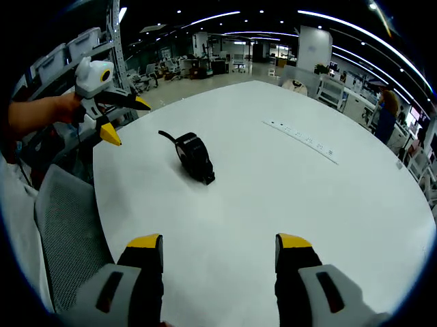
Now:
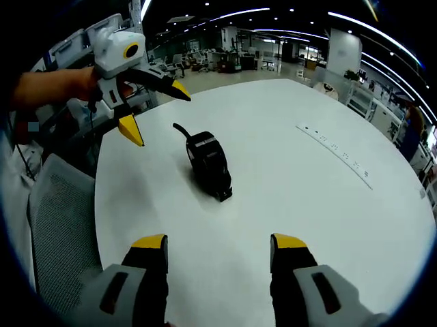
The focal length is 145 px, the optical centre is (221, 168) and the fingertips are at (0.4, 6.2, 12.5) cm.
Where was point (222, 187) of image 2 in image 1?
[207, 172]
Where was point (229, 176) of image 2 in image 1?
[211, 164]
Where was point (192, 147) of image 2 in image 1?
[181, 144]
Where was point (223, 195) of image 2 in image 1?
[208, 179]
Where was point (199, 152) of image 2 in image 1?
[187, 147]
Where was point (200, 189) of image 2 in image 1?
[189, 177]
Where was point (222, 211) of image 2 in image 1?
[209, 195]
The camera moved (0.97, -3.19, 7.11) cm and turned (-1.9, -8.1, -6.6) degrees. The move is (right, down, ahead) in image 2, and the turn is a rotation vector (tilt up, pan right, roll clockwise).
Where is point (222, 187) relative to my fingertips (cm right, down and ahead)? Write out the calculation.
In image 1: (207, 172)
Lens distortion: small
Without the rotation = (207, 172) rotated by (1.9, 8.1, 6.6) degrees = (227, 167)
Shift in y = 167 − 187 = -20 px
Pixels from centre = 167 − 168 = -1 px
Depth = (focal length × move down − pixels from centre × move ahead) / shift = (145 × (-3.19) − (-1) × 7.11) / (-20) = (-462.55 − (-7.11)) / (-20) = -455.44 / (-20) = 22.8 cm
Right of the camera = (x − centre x) × depth / focal length = (222 − 221) × 22.8 / 145 = 0.2 cm
Down from the camera = (y − centre y) × depth / focal length = (187 − 168) × 22.8 / 145 = 3.0 cm
Offset = (right, down, depth) − fingertips = (0.2, 3.0, 22.8) − (0.4, 6.2, 12.5) = (-0.2, -3.2, 10.3) cm
If I closed now, would that point be between the fingertips? no
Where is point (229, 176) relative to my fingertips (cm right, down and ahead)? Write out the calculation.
In image 1: (211, 164)
Lens distortion: small
Without the rotation = (211, 164) rotated by (1.9, 8.1, 6.6) degrees = (232, 159)
Shift in y = 159 − 176 = -17 px
Pixels from centre = 159 − 168 = -9 px
Depth = (focal length × move down − pixels from centre × move ahead) / shift = (145 × (-3.19) − (-9) × 7.11) / (-17) = (-462.55 − (-63.99)) / (-17) = -398.56 / (-17) = 23.4 cm
Right of the camera = (x − centre x) × depth / focal length = (229 − 221) × 23.4 / 145 = 1.3 cm
Down from the camera = (y − centre y) × depth / focal length = (176 − 168) × 23.4 / 145 = 1.3 cm
Offset = (right, down, depth) − fingertips = (1.3, 1.3, 23.4) − (0.4, 6.2, 12.5) = (0.9, -4.9, 10.9) cm
If I closed now, would that point be between the fingertips? no
